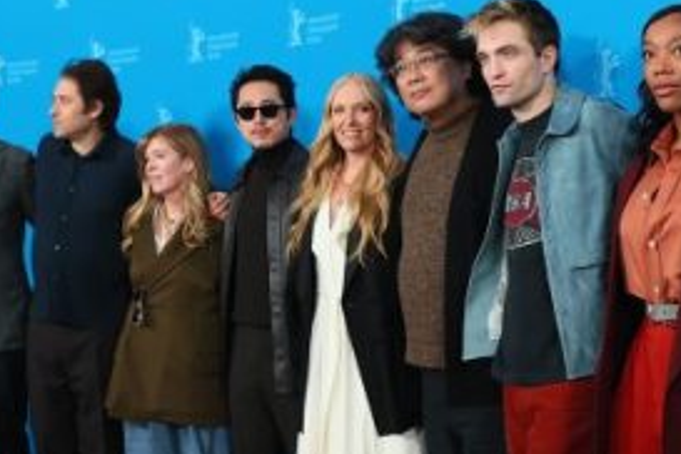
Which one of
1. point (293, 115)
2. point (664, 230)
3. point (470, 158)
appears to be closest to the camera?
point (664, 230)

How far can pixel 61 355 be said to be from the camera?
5.06m

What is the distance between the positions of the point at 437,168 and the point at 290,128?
2.65 feet

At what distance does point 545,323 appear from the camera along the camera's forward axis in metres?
3.56

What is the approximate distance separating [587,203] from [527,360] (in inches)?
13.6

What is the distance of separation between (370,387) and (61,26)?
2.64 metres

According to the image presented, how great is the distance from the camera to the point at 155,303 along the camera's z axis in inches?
191

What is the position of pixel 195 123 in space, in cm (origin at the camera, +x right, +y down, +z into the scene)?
(-49, -35, 574)

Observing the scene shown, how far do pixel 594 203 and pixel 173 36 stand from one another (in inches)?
105

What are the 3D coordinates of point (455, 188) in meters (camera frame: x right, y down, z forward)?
(0.26, -0.09, 3.98)

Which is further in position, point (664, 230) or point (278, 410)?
point (278, 410)

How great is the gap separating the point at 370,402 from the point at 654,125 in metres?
1.14

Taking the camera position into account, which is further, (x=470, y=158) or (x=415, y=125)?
(x=415, y=125)

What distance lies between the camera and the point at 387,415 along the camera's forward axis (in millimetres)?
4167

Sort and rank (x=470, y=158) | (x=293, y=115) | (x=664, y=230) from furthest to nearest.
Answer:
1. (x=293, y=115)
2. (x=470, y=158)
3. (x=664, y=230)

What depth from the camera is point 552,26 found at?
3.72 metres

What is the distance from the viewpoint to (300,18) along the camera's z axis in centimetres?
539

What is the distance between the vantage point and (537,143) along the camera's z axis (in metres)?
3.65

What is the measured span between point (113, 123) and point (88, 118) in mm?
125

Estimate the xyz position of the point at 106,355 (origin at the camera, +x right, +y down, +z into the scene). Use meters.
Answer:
(-0.69, 0.38, 5.01)

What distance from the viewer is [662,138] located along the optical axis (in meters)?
3.39

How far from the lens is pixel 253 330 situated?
465 cm
